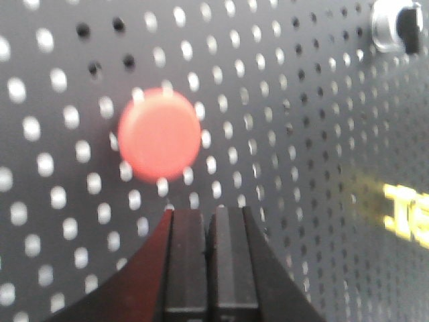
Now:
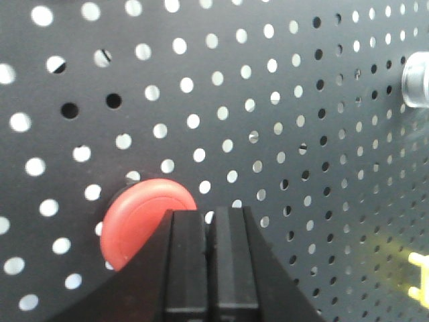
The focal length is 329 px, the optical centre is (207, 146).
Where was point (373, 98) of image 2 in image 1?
[344, 39]
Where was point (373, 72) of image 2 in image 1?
[343, 14]
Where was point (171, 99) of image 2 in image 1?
[166, 26]
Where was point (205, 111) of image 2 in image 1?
[196, 41]
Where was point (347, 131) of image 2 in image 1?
[322, 68]
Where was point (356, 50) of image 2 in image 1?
out of view
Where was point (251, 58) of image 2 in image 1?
out of view
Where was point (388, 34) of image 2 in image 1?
out of view
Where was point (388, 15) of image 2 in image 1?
out of view
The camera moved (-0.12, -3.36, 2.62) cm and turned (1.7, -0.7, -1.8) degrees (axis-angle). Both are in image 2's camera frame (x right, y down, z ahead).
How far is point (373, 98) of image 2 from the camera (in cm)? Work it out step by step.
Match in image 1: (344, 39)
Lens distortion: small
Corrected for the turn = (344, 39) rotated by (-1.7, 0.7, 1.8) degrees = (351, 54)
Shift in y = 54 - 98 = -44 px
Pixels from centre = 54 - 146 = -92 px
Depth = (focal length * move down - pixels from centre * move ahead) / shift = (329 * (-3.36) - (-92) * 2.62) / (-44) = (-1105.44 - (-241.04)) / (-44) = -864.4 / (-44) = 19.6 cm
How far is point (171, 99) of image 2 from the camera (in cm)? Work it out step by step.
Match in image 1: (166, 26)
Lens distortion: small
Corrected for the turn = (166, 26) rotated by (-1.7, 0.7, 1.8) degrees = (174, 36)
Shift in y = 36 - 99 = -63 px
Pixels from centre = 36 - 146 = -110 px
Depth = (focal length * move down - pixels from centre * move ahead) / shift = (329 * (-3.36) - (-110) * 2.62) / (-63) = (-1105.44 - (-288.2)) / (-63) = -817.24 / (-63) = 13.0 cm
